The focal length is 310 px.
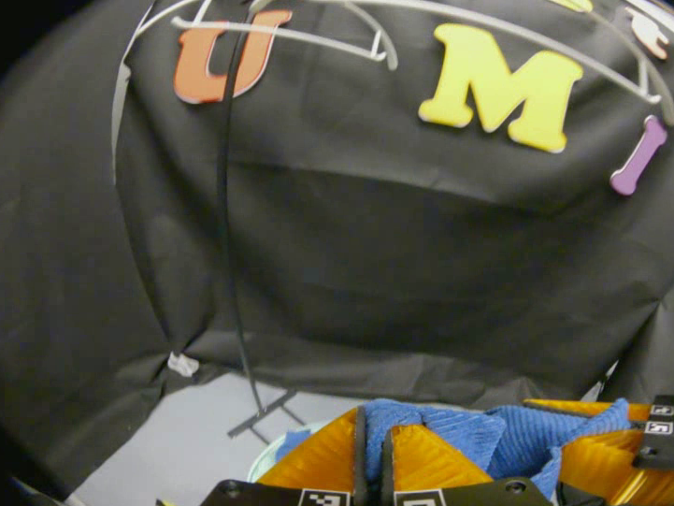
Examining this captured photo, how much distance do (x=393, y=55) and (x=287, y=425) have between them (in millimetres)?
1164

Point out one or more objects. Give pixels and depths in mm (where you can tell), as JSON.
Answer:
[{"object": "grey floor", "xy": [192, 443], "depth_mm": 729}, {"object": "thin black rack pole", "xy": [222, 173], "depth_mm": 476}, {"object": "blue ribbed garment", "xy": [500, 435]}]

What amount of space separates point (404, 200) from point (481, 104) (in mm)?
284

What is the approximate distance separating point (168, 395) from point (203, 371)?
196 millimetres

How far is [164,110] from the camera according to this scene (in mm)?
565

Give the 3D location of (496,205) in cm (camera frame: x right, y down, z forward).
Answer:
(32.8, -12.1, 55.4)

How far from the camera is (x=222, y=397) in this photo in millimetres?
909

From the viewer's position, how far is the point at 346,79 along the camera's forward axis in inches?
19.84

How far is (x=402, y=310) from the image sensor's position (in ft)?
2.395

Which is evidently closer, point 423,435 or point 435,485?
point 435,485

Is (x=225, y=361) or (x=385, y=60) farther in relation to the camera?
(x=225, y=361)

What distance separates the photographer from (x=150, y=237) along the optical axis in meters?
0.750

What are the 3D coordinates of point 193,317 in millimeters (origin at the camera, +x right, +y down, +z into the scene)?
(-491, 230, 903)

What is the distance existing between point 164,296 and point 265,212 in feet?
1.706

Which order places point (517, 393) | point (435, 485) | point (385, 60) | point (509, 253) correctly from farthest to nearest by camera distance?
1. point (517, 393)
2. point (509, 253)
3. point (385, 60)
4. point (435, 485)

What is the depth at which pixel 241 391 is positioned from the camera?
935 millimetres

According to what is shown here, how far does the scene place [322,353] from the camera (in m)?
0.861

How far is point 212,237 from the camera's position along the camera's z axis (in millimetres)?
743
